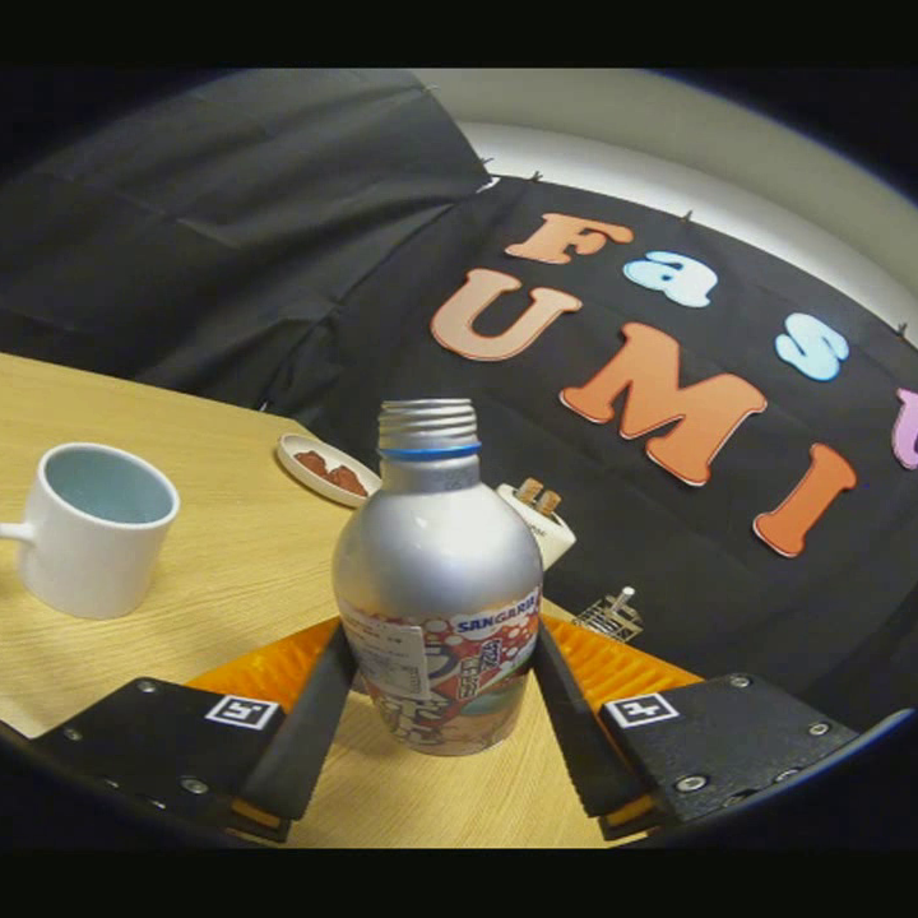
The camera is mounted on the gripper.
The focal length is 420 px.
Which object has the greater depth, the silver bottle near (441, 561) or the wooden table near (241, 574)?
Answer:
the wooden table
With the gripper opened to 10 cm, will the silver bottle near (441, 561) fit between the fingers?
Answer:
yes
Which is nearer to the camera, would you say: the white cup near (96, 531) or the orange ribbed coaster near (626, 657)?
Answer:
the orange ribbed coaster
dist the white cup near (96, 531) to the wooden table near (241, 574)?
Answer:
roughly 19.1 cm
